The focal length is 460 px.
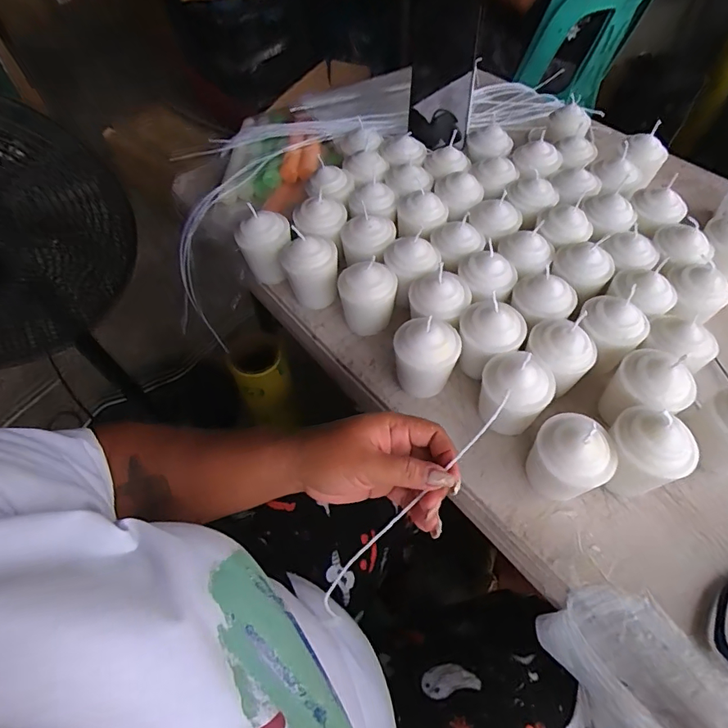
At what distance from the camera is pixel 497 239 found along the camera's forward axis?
1.592 feet

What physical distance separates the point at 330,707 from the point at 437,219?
1.415 ft

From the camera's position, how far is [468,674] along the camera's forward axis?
43.4 centimetres

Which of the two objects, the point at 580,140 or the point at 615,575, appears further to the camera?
the point at 580,140

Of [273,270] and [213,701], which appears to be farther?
[273,270]

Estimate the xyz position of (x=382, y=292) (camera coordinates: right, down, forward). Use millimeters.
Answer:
(18, -68, 427)

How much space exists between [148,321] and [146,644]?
4.076 ft

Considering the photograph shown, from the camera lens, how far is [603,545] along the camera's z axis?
0.35m

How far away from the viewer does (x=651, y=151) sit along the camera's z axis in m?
0.54

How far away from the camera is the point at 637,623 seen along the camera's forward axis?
32.4 centimetres

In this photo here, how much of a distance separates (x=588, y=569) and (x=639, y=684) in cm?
7.8

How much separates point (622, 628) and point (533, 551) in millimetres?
73

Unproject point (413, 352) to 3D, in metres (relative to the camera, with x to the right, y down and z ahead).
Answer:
(0.042, -0.010, 0.383)

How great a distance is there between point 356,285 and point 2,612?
32.4 centimetres

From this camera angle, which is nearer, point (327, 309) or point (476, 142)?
point (327, 309)

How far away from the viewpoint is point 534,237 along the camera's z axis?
457mm

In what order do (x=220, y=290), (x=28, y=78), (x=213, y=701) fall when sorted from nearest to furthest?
1. (x=213, y=701)
2. (x=220, y=290)
3. (x=28, y=78)

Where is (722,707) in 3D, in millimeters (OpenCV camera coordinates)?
(231, 220, 296)

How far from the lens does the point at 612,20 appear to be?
111.7 centimetres

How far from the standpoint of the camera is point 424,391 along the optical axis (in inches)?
16.40

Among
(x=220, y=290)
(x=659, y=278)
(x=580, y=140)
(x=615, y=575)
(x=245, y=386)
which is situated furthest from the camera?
(x=245, y=386)

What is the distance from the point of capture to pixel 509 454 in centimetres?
39.7

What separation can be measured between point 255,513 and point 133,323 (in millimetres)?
994
